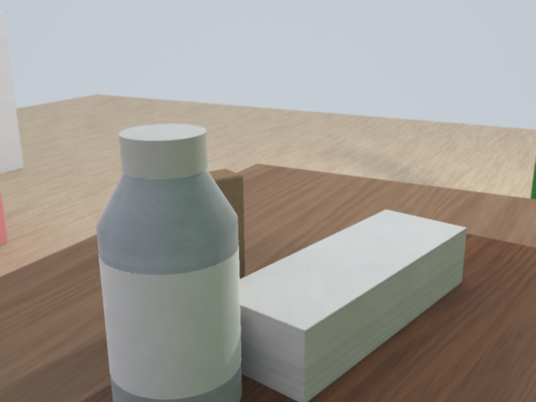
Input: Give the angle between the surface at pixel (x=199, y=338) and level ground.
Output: 90 degrees.
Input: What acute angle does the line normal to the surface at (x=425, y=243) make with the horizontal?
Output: 90 degrees.
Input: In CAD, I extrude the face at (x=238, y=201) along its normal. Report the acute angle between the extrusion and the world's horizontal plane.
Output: 0 degrees.
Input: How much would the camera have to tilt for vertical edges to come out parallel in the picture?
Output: 18 degrees.
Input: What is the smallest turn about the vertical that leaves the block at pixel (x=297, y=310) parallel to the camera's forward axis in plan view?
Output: 41 degrees.
